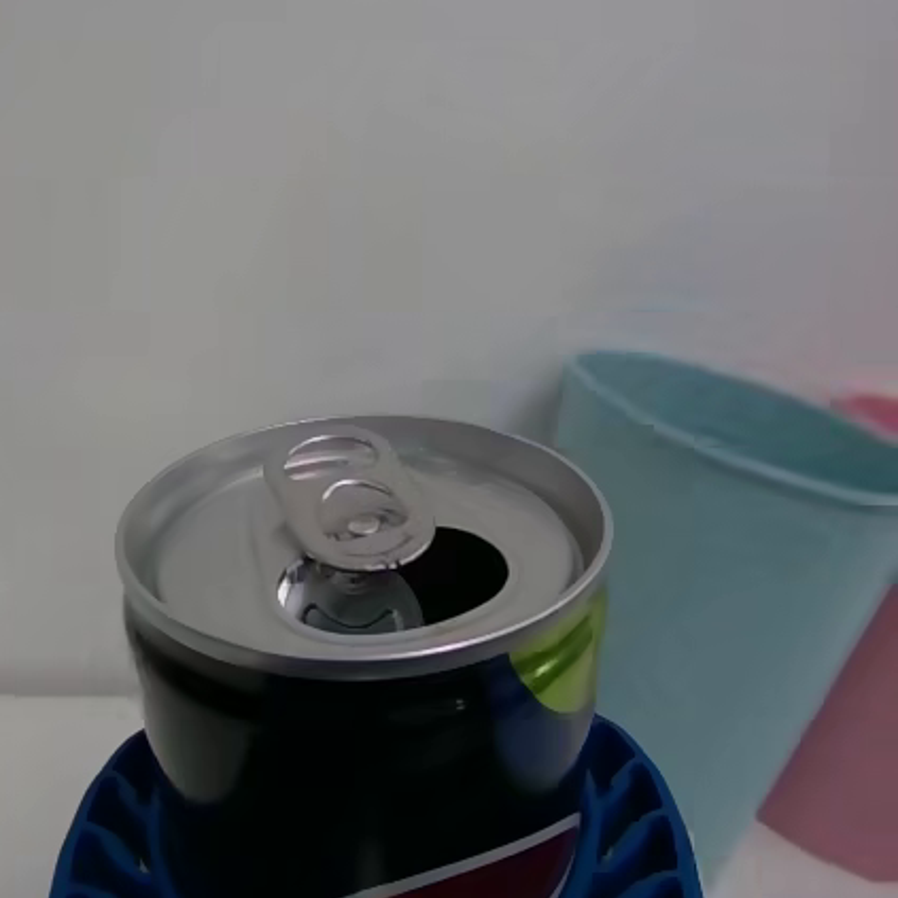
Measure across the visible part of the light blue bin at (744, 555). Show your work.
Real span ~ 23.7 cm
Edge pixels: (726, 376), (726, 858)
Apparent span = 858 - 376 = 482 px
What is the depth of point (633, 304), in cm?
42.4
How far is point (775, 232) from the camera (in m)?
0.430
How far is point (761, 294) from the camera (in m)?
0.442
